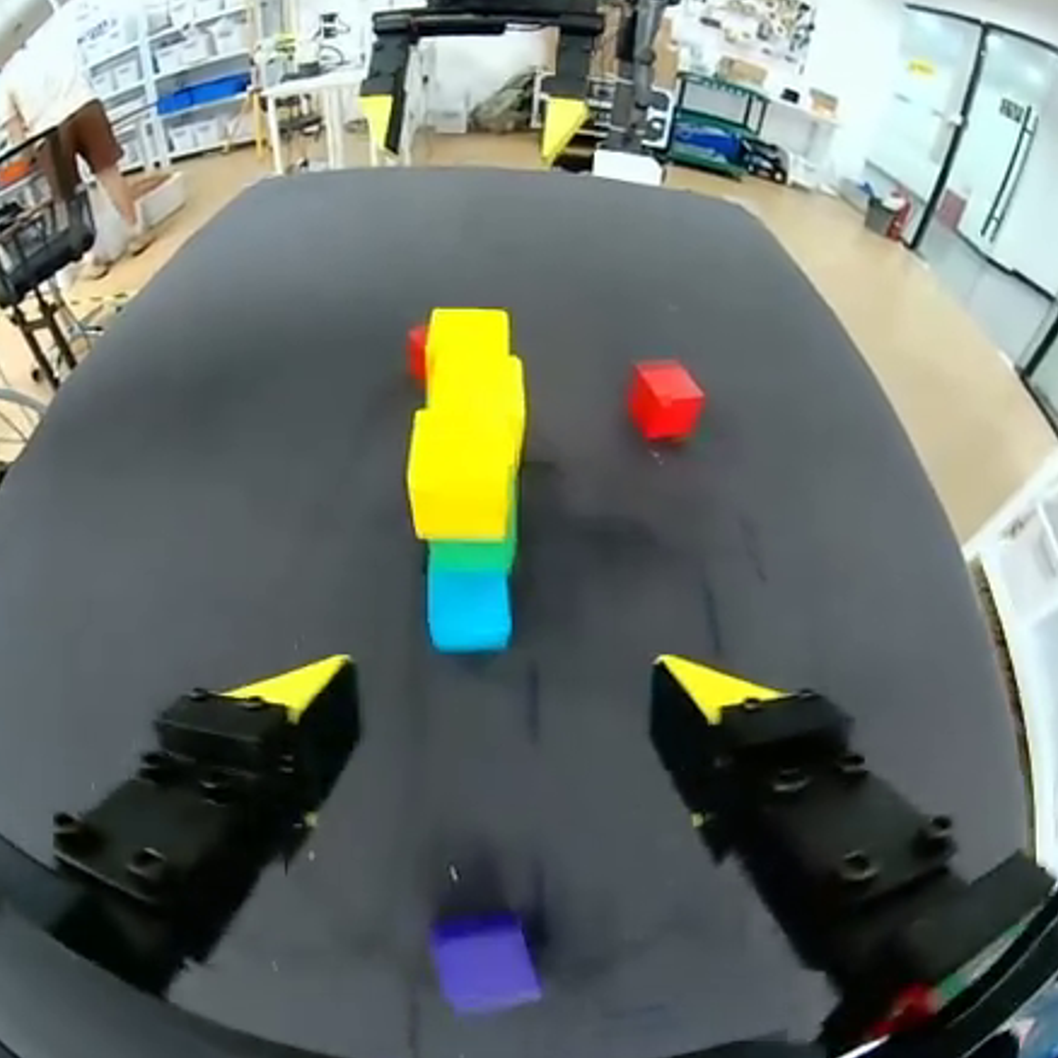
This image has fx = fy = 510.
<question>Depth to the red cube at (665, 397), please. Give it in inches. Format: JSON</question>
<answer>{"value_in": 10.6}</answer>
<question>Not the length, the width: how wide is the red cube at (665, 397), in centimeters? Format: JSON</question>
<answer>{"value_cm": 4.2}</answer>
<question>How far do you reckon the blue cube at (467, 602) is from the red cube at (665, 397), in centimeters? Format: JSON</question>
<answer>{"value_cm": 15.8}</answer>
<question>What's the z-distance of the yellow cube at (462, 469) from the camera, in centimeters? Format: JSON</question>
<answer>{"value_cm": 15.2}</answer>
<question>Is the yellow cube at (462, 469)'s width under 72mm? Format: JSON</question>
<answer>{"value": true}</answer>
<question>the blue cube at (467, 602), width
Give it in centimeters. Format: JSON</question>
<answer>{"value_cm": 3.0}</answer>
